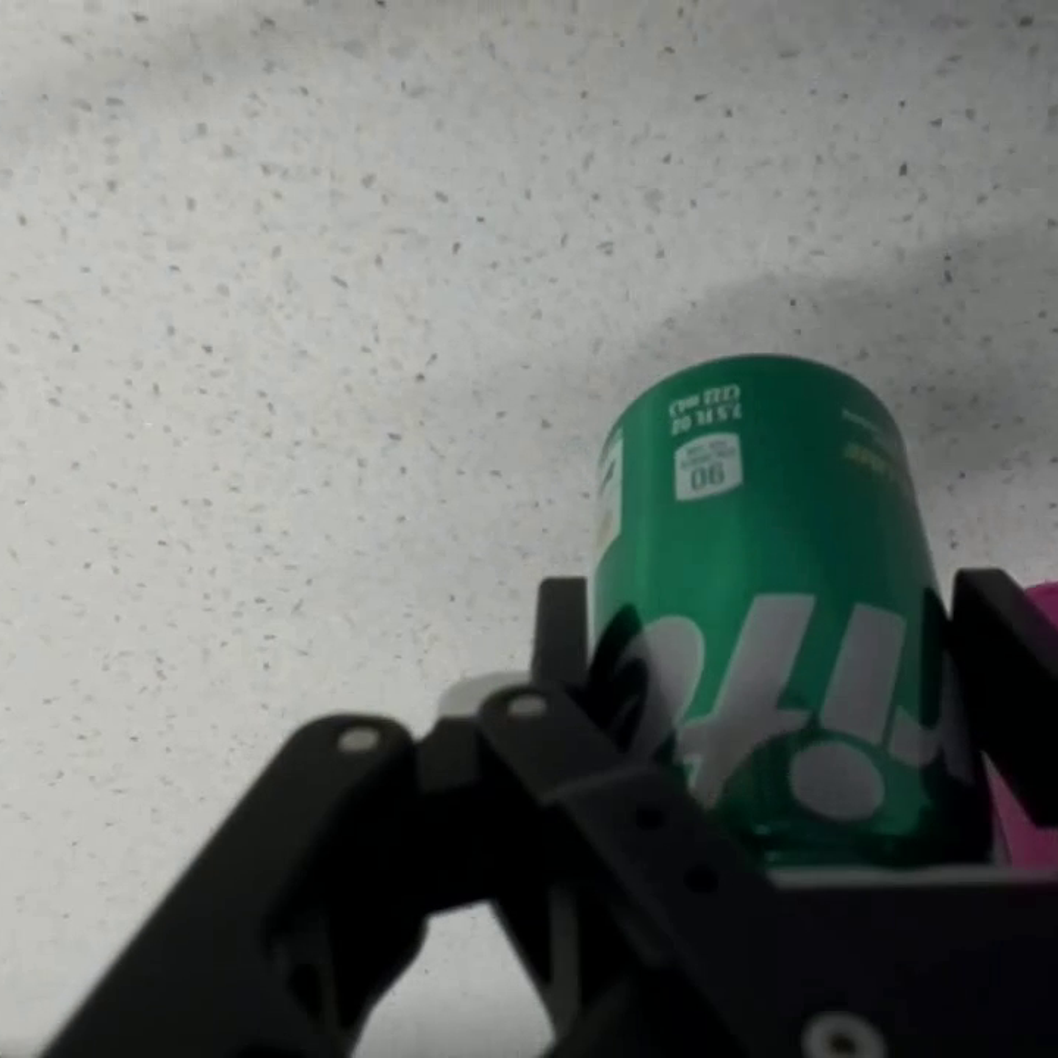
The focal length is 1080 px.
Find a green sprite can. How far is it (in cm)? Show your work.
Location: (770, 516)
Edge pixels: (636, 650), (936, 591)
Size in pixels = √((936 − 636)² + (650 − 591)²) = 306 px
Actual size ≈ 4.7 cm
Distance from the camera = focal length × actual size / size in pixels = 1080 × 4.7 / 306 = 16.6 cm
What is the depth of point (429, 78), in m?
0.220
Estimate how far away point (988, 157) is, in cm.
22.6
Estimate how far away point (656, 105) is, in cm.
22.2
